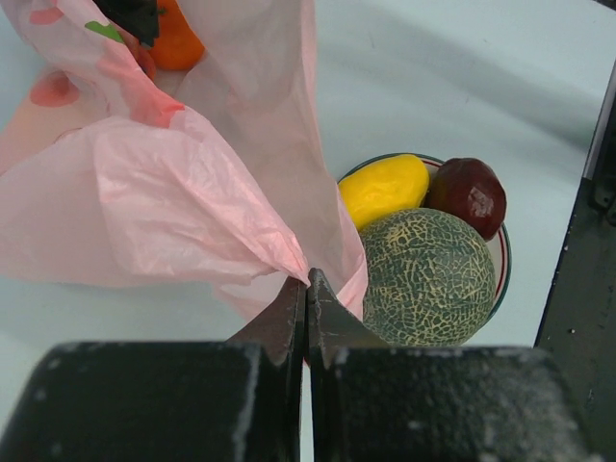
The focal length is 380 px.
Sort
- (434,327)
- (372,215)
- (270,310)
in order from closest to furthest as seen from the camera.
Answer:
(270,310) < (434,327) < (372,215)

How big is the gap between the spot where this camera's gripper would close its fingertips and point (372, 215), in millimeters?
200

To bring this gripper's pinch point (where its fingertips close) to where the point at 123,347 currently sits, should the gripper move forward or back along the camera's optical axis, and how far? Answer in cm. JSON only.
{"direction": "back", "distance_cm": 11.4}

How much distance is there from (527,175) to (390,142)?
0.170 m

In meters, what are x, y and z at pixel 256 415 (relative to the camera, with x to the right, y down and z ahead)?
(-0.006, 0.018, 0.038)

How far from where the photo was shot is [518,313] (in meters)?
0.391

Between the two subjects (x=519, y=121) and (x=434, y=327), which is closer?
(x=434, y=327)

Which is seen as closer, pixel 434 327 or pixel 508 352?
pixel 508 352

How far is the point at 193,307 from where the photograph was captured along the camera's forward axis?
352mm

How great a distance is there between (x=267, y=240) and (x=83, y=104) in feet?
1.092

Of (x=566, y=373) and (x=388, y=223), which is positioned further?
(x=566, y=373)

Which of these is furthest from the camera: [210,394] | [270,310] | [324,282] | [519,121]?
[519,121]

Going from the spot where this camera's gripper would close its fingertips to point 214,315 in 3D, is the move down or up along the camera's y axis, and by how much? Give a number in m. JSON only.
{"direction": "down", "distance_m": 0.058}

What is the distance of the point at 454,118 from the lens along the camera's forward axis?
452mm

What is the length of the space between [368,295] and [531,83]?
39.8 centimetres

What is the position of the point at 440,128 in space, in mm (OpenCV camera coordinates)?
(153, -126, 446)

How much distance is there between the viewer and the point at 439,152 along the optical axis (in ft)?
1.429

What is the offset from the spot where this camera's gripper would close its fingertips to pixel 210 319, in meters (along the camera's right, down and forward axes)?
(-0.093, 0.062, 0.202)

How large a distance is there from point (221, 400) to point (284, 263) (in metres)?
0.105

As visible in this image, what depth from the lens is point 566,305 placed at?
400 mm

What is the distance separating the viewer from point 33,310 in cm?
33.4

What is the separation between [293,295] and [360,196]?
23.9 centimetres

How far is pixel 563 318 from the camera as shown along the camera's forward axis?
395 millimetres

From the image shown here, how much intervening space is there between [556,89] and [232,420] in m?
0.597

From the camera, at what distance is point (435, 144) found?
43.8 cm

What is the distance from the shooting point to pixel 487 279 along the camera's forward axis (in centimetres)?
27.2

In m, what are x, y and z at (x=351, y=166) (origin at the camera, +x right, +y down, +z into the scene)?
(0.045, -0.074, 0.416)
